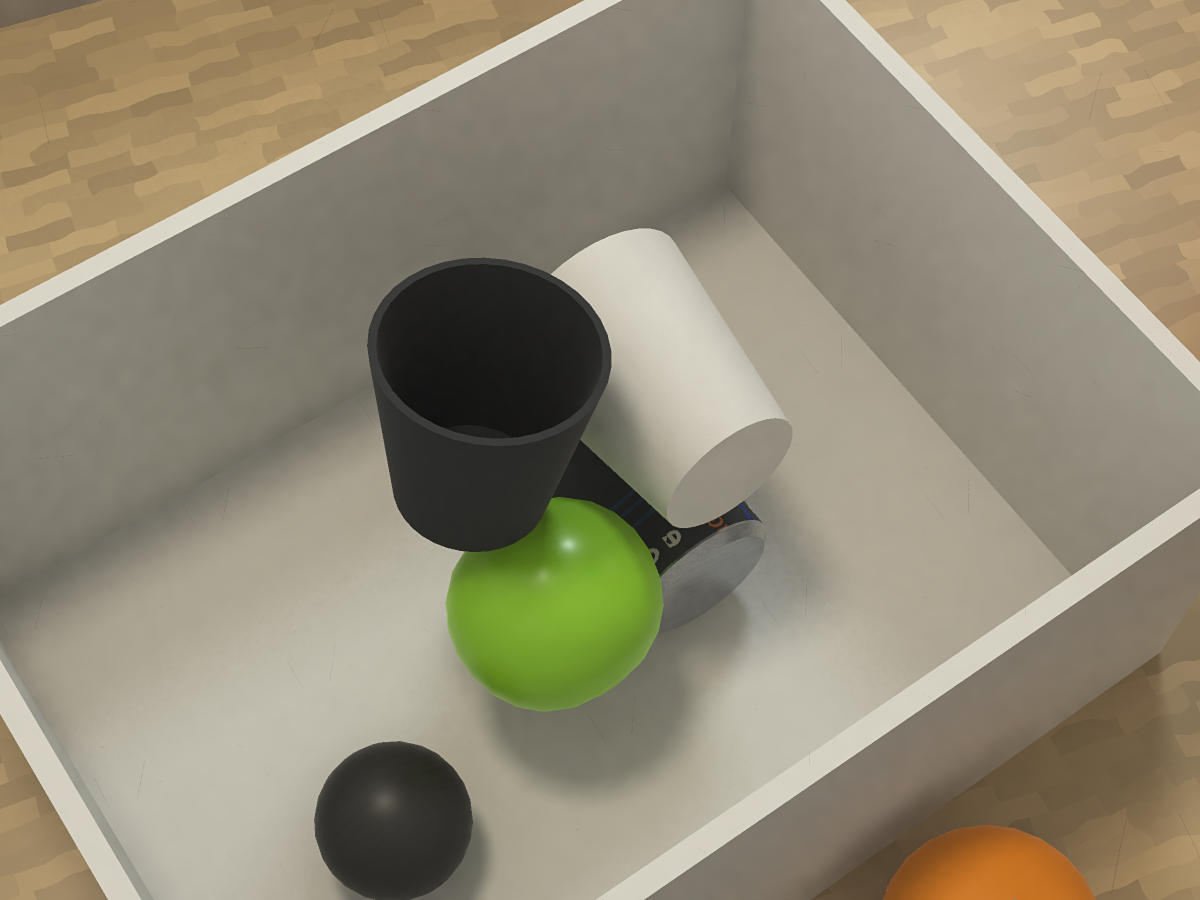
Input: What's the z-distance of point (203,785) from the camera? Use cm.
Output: 77.5 cm, roughly.
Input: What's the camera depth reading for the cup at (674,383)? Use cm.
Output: Roughly 70.3 cm.
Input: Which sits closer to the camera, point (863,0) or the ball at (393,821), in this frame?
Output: The ball at (393,821) is closer to the camera.
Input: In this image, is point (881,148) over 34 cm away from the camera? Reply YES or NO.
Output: YES
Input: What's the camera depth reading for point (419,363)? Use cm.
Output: 69.7 cm.
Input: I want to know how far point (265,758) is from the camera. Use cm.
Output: Roughly 78.1 cm from the viewpoint.
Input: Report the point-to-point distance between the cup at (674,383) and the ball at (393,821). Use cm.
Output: My estimate is 18.8 cm.
